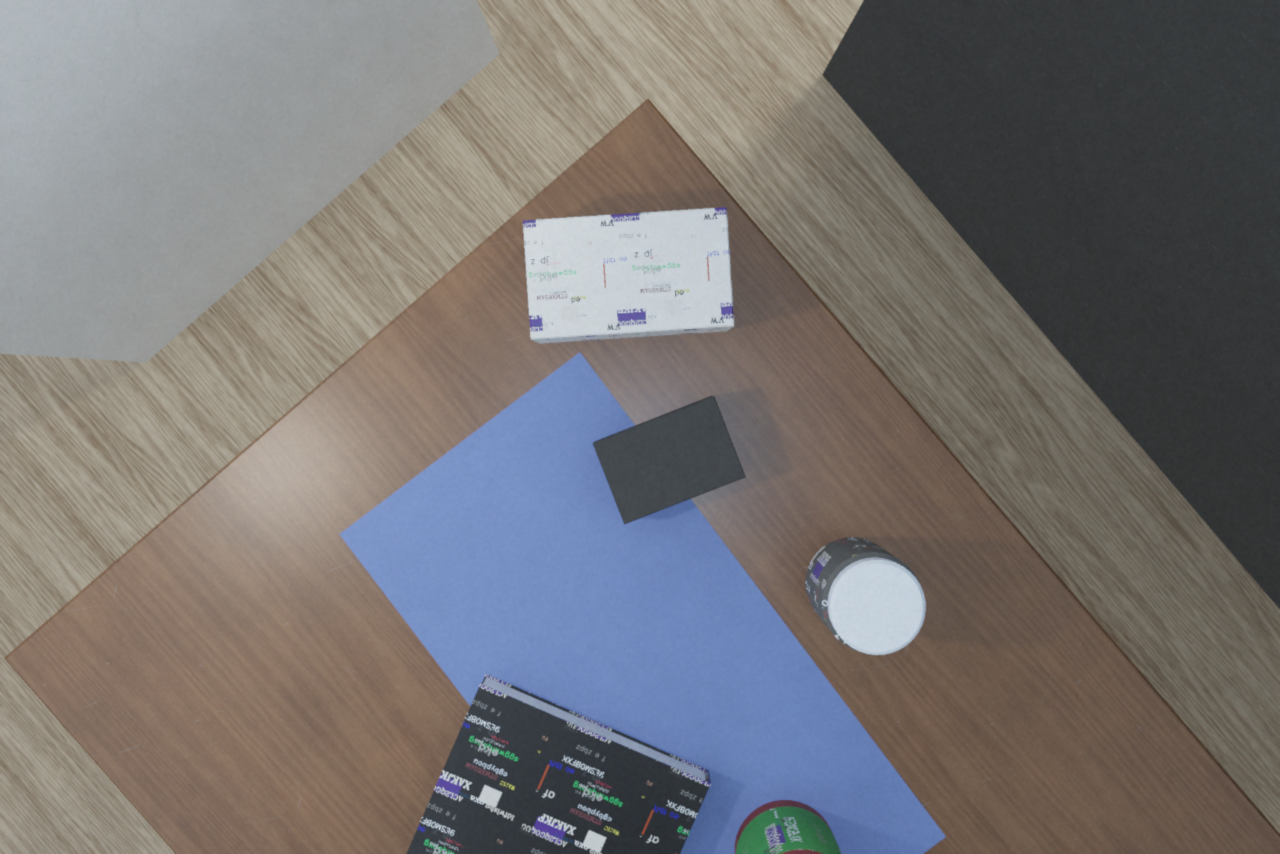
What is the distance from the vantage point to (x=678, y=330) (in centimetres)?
85.1

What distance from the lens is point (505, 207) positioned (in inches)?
67.98

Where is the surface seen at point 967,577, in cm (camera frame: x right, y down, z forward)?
(21.8, 10.0, 91.5)

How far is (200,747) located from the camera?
920 mm

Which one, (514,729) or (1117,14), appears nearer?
(514,729)

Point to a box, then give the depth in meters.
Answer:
(628, 275), 0.837 meters

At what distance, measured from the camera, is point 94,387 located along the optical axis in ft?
5.690

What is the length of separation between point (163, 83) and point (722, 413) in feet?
1.786

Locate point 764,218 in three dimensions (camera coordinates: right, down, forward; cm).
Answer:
(15.6, -26.1, 172.6)

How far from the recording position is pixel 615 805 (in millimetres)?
887

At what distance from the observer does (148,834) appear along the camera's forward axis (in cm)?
174.9

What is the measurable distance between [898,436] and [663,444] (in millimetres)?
162

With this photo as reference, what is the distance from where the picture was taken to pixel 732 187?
1725 millimetres

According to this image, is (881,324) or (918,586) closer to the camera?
(918,586)

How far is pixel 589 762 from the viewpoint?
0.886m

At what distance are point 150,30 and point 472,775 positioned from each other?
1.928 feet

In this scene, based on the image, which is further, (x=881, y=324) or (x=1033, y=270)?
(x=881, y=324)

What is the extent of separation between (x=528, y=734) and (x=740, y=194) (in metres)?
0.991
